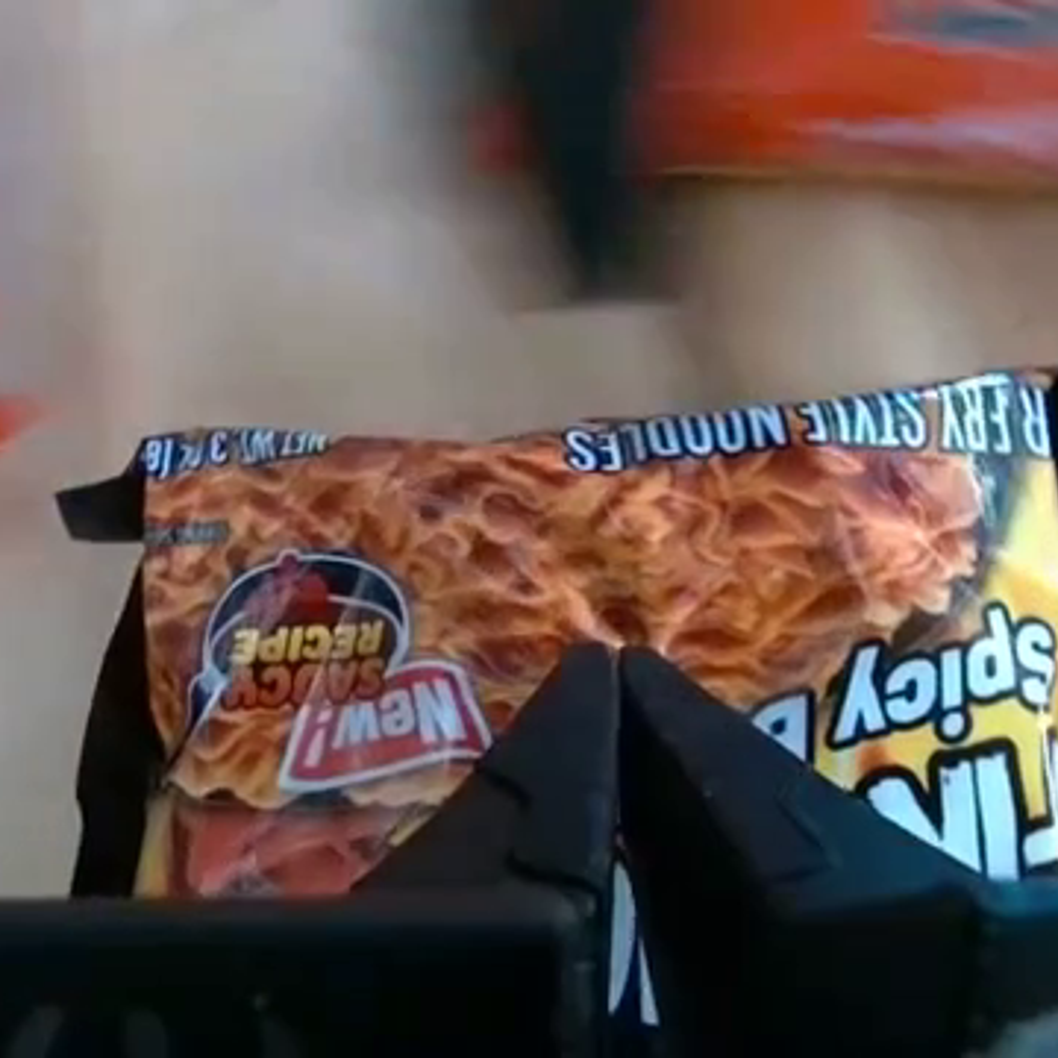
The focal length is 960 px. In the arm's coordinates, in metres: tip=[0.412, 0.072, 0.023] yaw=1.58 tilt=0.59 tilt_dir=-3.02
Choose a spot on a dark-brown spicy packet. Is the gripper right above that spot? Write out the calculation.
Dark-brown spicy packet: at (603, 627)
Spot straight below the gripper: (621, 707)
Gap right in the picture ~ -0.002 m
Gap up in the picture ~ 0.007 m
Picture right, in the arm's axes = (cos(yaw), sin(yaw)) = (cos(1.58), sin(1.58)) = (-0.009, 1.000)
Picture up, in the arm's axes = (-sin(yaw), cos(yaw)) = (-1.000, -0.009)
Move = gap right * picture right + gap up * picture up = -0.002 * (-0.009, 1.000) + 0.007 * (-1.000, -0.009) = (-0.007, -0.002) m
New position = tip + move = (0.412, 0.072) + (-0.007, -0.002) = (0.405, 0.070) m
Length of the move = sqrt((-0.007)**2 + (-0.002)**2) = 0.007 m
Lined up (within 0.02 m)? 0.007 < 0.02, so yes
